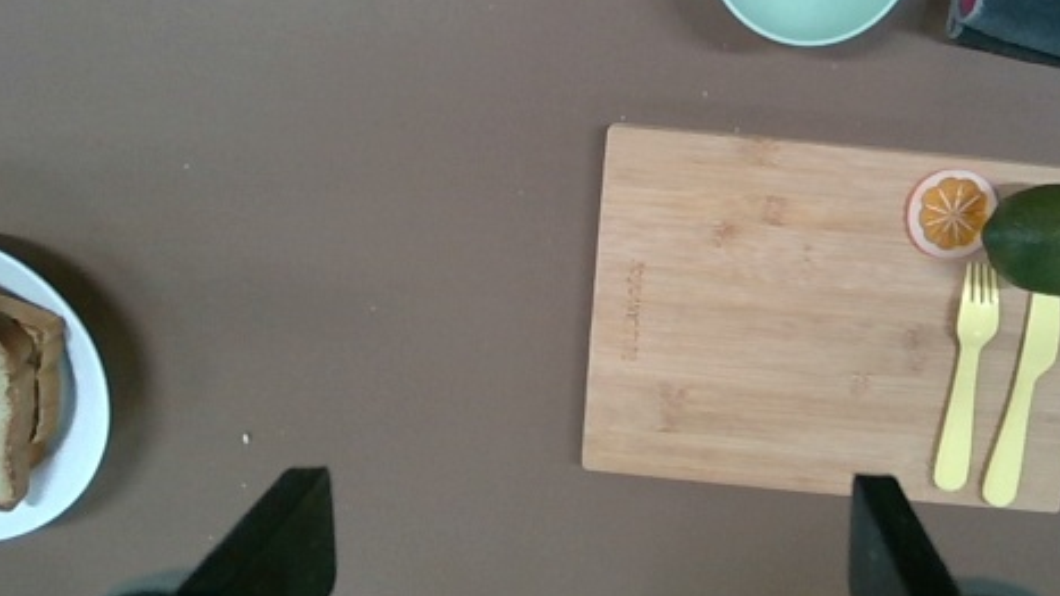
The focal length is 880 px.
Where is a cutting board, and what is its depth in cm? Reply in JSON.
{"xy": [835, 305], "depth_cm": 56.8}
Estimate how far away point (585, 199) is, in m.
0.575
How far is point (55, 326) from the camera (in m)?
0.570
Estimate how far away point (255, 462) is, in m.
0.619
